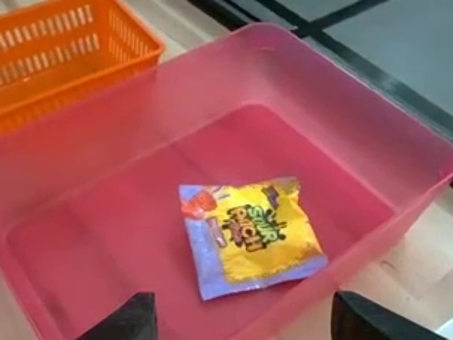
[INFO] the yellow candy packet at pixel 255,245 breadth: 0.08 meters
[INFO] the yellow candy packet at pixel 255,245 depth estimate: 0.31 meters
